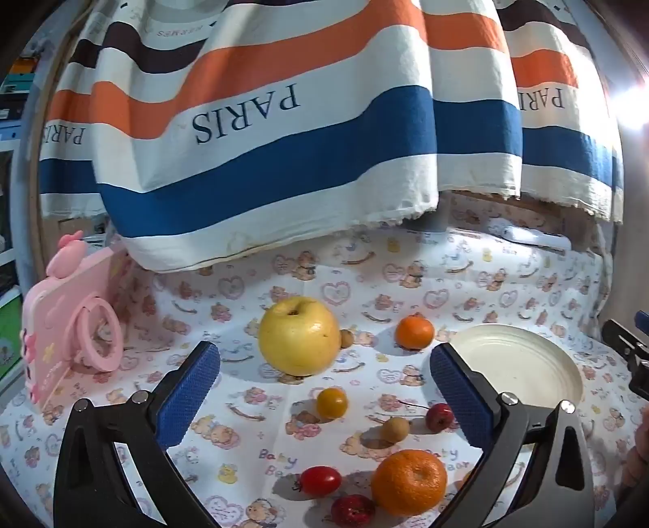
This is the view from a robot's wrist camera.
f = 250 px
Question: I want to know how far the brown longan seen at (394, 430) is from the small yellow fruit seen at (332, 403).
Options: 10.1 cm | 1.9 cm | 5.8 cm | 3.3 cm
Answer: 5.8 cm

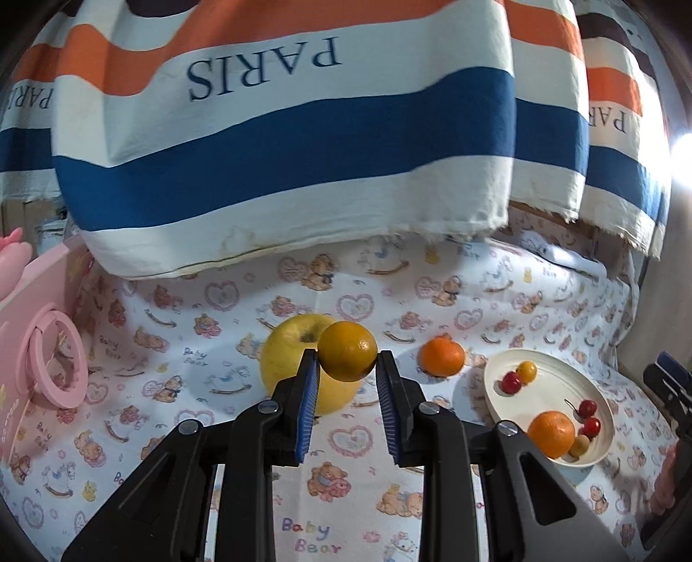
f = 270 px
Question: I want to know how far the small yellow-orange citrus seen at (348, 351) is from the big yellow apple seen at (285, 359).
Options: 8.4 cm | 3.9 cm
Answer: 8.4 cm

